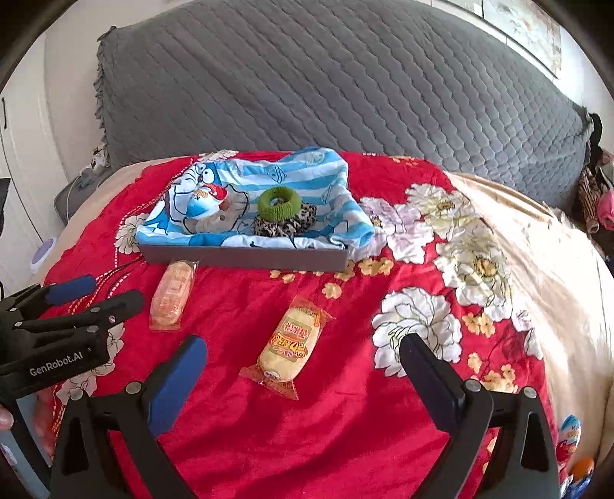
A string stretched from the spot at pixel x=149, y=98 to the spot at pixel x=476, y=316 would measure 0.93 m.
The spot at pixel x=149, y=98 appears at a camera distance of 0.47 m.
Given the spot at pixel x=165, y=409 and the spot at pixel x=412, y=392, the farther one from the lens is the spot at pixel x=412, y=392.
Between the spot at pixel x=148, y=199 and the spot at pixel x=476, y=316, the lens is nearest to the spot at pixel x=476, y=316.
